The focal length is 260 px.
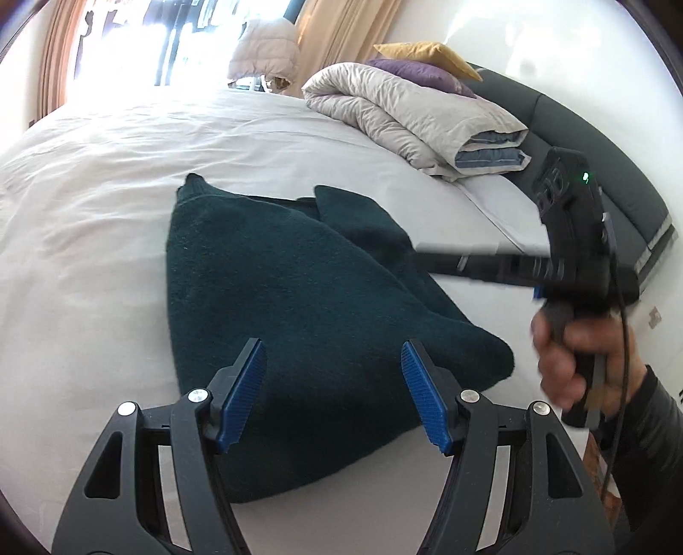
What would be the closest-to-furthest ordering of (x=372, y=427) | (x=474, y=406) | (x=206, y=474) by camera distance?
(x=206, y=474), (x=474, y=406), (x=372, y=427)

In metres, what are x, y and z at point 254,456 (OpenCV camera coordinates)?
(-0.038, 0.081, 0.095)

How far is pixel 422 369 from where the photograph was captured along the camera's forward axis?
0.308 feet

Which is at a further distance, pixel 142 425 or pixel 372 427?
pixel 372 427

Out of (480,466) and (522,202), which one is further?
(522,202)

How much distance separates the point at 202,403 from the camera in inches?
2.63

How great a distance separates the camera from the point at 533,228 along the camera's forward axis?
875 millimetres

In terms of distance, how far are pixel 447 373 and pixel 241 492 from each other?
4.17 inches

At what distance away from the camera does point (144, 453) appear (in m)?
0.049

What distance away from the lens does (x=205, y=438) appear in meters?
0.057

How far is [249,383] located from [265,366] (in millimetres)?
22

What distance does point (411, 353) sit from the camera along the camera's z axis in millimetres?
107

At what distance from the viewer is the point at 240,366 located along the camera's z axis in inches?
3.62

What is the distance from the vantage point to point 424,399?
8.5 cm

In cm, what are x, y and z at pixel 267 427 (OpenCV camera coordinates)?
(-3.2, 6.9, 10.3)

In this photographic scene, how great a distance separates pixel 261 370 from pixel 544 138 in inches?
80.59

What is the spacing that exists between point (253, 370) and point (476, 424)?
8.4 centimetres
